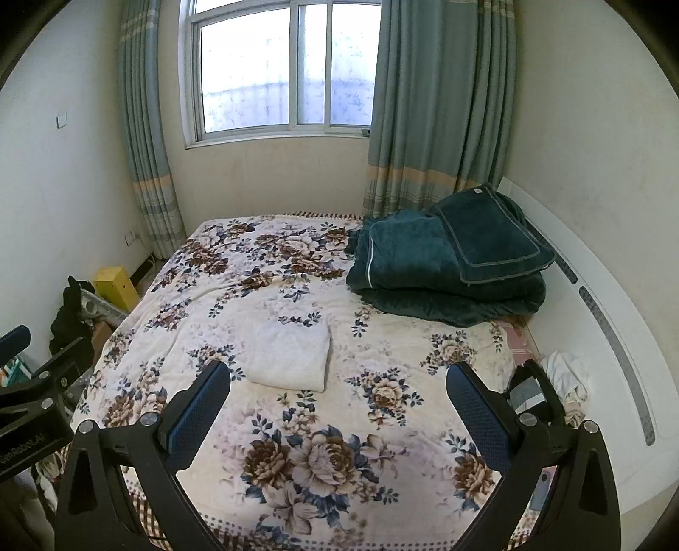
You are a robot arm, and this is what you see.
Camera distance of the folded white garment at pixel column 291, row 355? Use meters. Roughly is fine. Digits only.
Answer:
0.79
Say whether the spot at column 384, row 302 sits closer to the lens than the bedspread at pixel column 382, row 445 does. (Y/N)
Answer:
N.
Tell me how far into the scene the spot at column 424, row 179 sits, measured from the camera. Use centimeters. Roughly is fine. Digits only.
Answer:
149
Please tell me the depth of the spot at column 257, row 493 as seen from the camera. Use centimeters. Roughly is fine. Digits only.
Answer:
49
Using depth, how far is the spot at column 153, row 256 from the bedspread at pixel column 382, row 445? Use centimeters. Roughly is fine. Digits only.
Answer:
240
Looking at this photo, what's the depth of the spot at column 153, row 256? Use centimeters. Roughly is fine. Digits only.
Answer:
199
